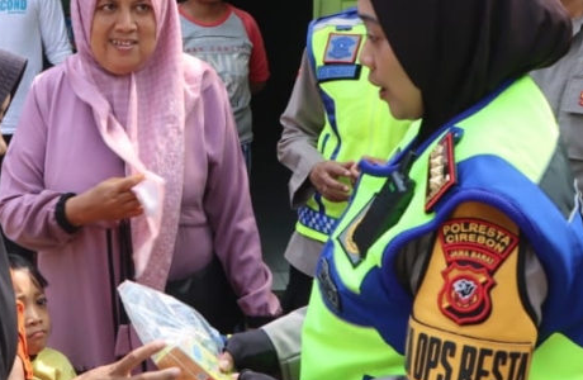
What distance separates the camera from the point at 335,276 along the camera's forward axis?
6.10 feet

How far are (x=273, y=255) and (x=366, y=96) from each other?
126 inches

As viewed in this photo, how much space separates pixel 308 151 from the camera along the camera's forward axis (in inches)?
136

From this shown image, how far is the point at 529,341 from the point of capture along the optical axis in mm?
1669

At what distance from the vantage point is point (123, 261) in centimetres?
289

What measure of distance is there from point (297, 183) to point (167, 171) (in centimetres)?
61

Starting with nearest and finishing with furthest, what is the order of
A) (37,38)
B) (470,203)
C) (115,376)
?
(470,203) < (115,376) < (37,38)

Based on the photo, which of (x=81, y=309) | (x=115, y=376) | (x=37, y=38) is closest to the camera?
(x=115, y=376)

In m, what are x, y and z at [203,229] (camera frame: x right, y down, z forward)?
(-0.24, 0.11, 3.06)

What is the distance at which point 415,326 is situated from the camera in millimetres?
1685

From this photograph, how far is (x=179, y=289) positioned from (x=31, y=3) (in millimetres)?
2813

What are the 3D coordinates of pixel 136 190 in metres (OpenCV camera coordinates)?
(-0.38, 0.00, 2.75)

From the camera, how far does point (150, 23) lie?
9.58 feet

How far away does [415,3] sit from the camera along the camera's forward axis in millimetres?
1764

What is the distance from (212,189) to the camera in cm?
308

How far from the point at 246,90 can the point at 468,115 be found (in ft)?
12.5

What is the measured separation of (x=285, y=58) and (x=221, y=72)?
18.5 ft

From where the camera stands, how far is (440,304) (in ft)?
5.38

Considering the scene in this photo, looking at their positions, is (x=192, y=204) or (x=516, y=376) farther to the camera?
(x=192, y=204)

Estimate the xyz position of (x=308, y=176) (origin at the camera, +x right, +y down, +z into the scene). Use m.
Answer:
(0.05, -0.04, 3.36)

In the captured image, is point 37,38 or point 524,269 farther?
point 37,38

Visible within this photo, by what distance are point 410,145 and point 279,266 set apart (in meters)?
4.20

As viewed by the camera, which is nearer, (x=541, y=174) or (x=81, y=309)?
(x=541, y=174)
